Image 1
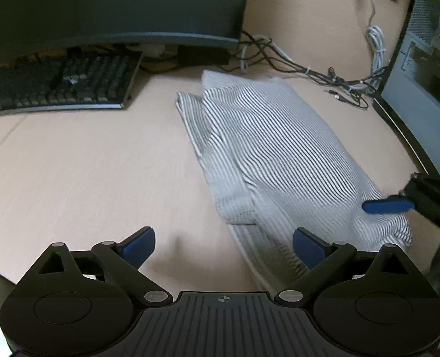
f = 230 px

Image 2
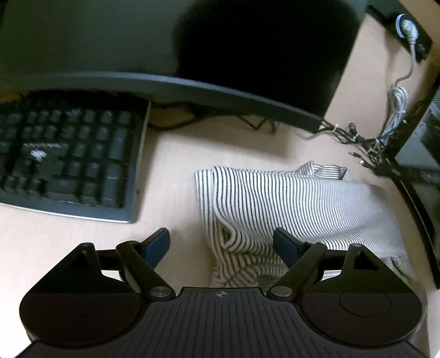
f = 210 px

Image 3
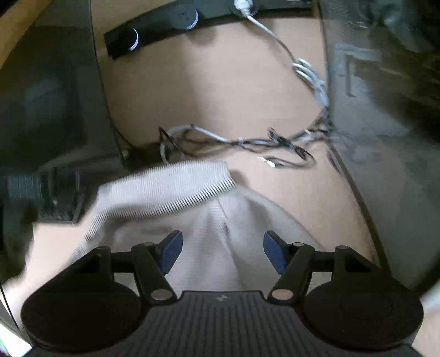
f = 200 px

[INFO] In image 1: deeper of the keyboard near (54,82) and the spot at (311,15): The spot at (311,15)
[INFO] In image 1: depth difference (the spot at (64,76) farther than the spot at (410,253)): 9.1 centimeters
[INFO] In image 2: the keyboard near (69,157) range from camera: 15.4 centimeters
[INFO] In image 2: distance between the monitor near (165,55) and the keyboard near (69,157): 12.4 centimeters
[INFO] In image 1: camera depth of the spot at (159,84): 37.9 centimeters
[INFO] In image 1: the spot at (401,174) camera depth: 31.3 centimeters
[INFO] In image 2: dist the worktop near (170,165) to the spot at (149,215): 6.9 centimeters
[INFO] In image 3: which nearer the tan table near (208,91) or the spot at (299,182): The spot at (299,182)
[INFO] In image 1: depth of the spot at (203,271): 18.1 centimeters
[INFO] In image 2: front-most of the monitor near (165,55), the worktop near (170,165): The monitor
